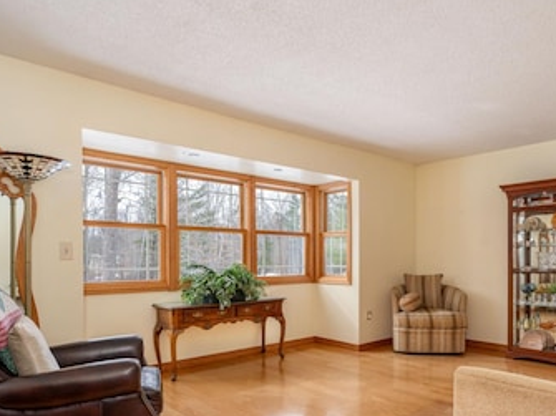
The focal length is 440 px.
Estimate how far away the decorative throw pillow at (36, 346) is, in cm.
200.2
